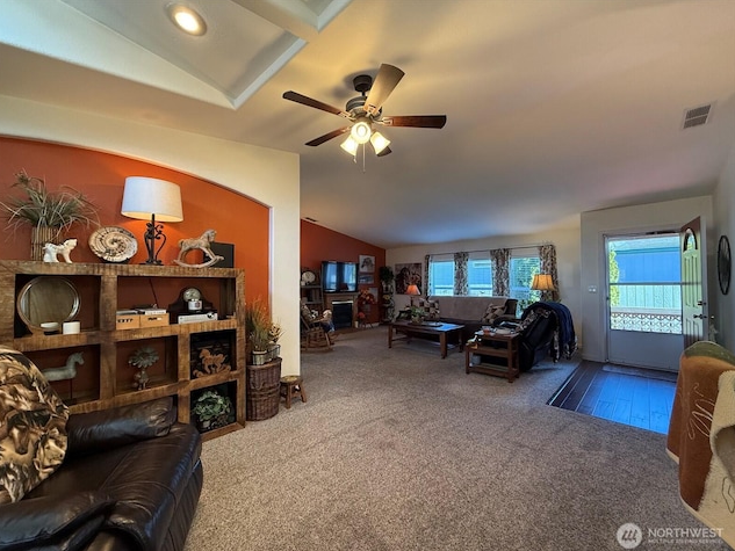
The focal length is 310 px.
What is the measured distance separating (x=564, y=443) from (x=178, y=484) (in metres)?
2.65

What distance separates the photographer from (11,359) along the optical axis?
141 cm

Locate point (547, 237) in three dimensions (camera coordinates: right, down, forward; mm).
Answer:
(3873, -822, 6669)

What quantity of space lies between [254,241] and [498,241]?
6.02 metres

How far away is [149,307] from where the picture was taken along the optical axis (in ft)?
8.10

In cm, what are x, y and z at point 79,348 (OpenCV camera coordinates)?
(-215, 55, 229)

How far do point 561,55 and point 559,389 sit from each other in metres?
3.40

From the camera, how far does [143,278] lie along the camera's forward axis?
256 centimetres

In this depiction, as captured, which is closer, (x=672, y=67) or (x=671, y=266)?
(x=672, y=67)

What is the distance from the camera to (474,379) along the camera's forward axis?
4009mm

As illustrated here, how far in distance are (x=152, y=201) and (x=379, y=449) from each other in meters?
2.49

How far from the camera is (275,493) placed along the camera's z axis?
187 centimetres

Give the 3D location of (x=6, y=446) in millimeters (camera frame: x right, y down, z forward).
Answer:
(-1410, 667, 1196)

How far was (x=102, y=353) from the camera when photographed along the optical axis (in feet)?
6.83

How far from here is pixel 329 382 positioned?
396cm

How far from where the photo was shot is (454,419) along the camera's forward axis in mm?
2875

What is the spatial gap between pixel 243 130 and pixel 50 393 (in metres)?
2.37

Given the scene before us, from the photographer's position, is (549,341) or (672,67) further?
(549,341)

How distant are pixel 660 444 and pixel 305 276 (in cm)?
648

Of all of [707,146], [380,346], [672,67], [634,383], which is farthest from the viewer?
[380,346]

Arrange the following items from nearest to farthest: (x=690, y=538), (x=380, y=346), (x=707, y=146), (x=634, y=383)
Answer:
1. (x=690, y=538)
2. (x=707, y=146)
3. (x=634, y=383)
4. (x=380, y=346)

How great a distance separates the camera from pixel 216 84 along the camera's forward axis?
7.70 feet

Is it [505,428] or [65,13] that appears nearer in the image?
[65,13]
